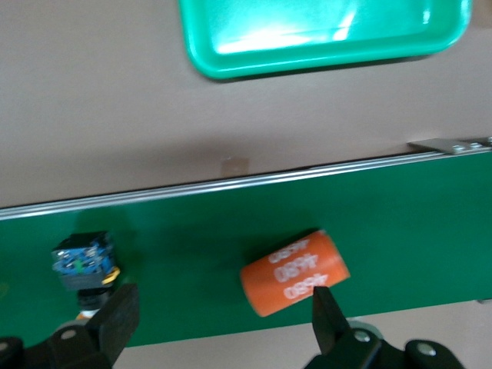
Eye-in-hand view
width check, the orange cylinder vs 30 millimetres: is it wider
yes
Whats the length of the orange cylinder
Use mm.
Best guess, 81 millimetres.
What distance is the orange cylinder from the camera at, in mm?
Around 232 millimetres.
